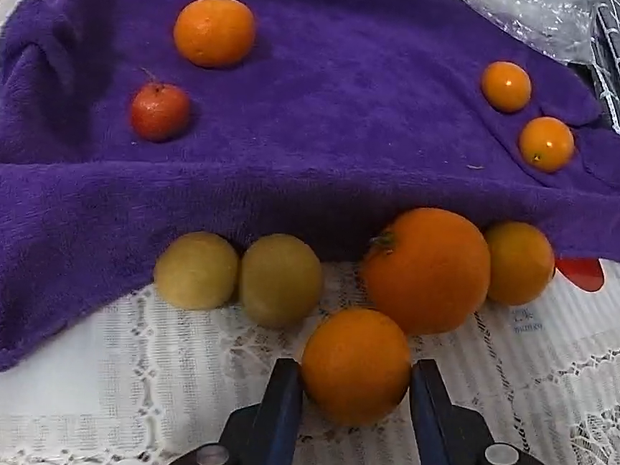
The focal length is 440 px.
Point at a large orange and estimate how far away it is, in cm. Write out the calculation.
Location: (427, 268)
Opposite edges: (386, 227), (472, 312)
Apparent size = √((472 − 386)² + (312 − 227)²) = 121 px
Real size ≈ 3.9 cm
Depth = focal length × real size ÷ apparent size = 440 × 3.9 ÷ 121 = 14.2 cm
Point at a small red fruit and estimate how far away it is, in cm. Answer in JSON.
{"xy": [160, 110], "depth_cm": 14.9}
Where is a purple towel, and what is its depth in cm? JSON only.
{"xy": [355, 116], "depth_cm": 20.8}
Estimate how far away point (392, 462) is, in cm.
12.7
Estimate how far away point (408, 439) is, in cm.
13.3
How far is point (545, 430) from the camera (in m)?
0.150
